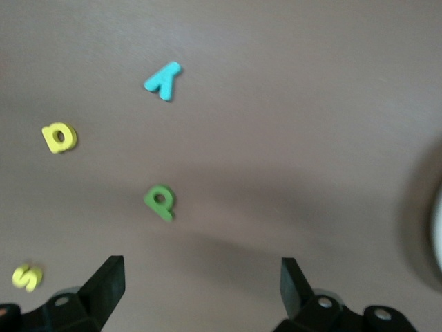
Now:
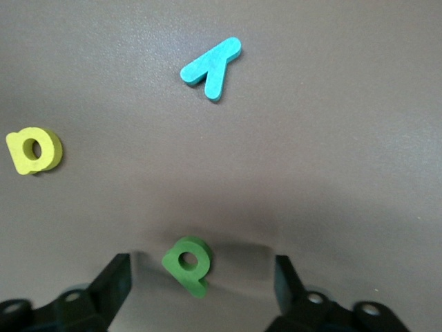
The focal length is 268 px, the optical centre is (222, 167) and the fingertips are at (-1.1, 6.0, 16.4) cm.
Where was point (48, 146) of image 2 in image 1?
[68, 135]
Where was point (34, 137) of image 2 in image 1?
[59, 129]
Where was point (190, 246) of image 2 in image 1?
[160, 190]
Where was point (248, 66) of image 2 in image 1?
[187, 78]
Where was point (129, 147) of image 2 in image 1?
[118, 132]
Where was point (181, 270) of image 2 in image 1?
[156, 205]
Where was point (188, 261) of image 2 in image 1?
[159, 199]
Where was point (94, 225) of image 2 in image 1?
[101, 182]
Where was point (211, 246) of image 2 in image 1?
[173, 189]
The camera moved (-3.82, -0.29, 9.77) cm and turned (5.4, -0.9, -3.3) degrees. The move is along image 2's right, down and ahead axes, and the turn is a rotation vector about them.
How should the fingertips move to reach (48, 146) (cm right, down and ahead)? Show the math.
Same point in image 1: (68, 135)
Lens distortion: small
Corrected for the turn = (68, 135) rotated by (-5.4, 0.9, 3.3) degrees = (76, 152)
Parallax in x = 76 - 48 = 28 px
Pixels from centre = 76 - 222 = -146 px
Depth = (focal length · move right - pixels from centre · move ahead) / parallax = (268 · (-3.82) - (-146) · 9.77) / 28 = (-1023.76 - (-1426.42)) / 28 = 402.66 / 28 = 14.4 cm
Right of the camera = (x - centre x) · depth / focal length = (48 - 222) · 14.4 / 268 = -9.3 cm
Down from the camera = (y - centre y) · depth / focal length = (146 - 167) · 14.4 / 268 = -1.1 cm
Offset = (right, down, depth) - fingertips = (-9.3, -1.1, 14.4) - (-1.1, 6.0, 16.4) = (-8.2, -7.1, -2.0) cm
Between the fingers? no
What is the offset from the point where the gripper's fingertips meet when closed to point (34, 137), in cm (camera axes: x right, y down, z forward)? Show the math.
Same point in image 1: (59, 129)
Lens distortion: small
Corrected for the turn = (59, 129) rotated by (-5.4, 0.9, 3.3) degrees = (68, 146)
Parallax in x = 68 - 34 = 34 px
Pixels from centre = 68 - 222 = -154 px
Depth = (focal length · move right - pixels from centre · move ahead) / parallax = (268 · (-3.82) - (-154) · 9.77) / 34 = (-1023.76 - (-1504.58)) / 34 = 480.82 / 34 = 14.1 cm
Right of the camera = (x - centre x) · depth / focal length = (34 - 222) · 14.1 / 268 = -9.9 cm
Down from the camera = (y - centre y) · depth / focal length = (137 - 167) · 14.1 / 268 = -1.6 cm
Offset = (right, down, depth) - fingertips = (-9.9, -1.6, 14.1) - (-1.1, 6.0, 16.4) = (-8.8, -7.6, -2.3) cm
Between the fingers? no
